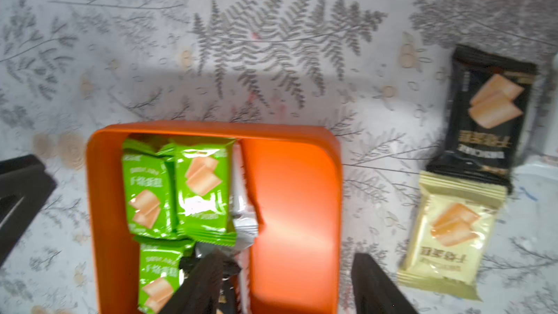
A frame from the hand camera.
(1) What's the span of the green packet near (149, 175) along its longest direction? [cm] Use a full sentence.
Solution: The true length of the green packet near (149, 175), not its pixel size, is 8 cm.
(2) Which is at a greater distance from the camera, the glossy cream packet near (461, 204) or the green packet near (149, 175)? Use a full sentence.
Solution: From the camera's viewpoint, the farther of the glossy cream packet near (461, 204) and the green packet near (149, 175) is the green packet.
